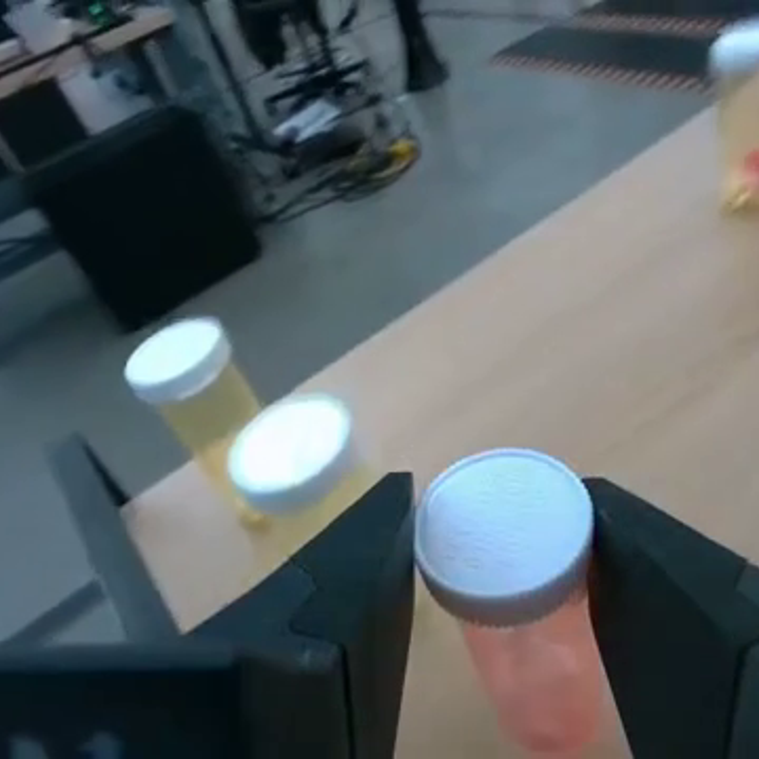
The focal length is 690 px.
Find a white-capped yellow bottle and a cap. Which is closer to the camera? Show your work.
White-capped yellow bottle: pixel (755, 45), depth ≈ 22.3 cm
Cap: pixel (292, 452), depth ≈ 13.4 cm
Compare the depths: 13.4 < 22.3
Answer: cap
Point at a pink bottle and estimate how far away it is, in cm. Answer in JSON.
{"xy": [507, 509], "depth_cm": 9.6}
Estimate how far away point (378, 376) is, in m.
0.25
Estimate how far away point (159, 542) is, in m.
0.21
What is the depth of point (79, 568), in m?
1.60
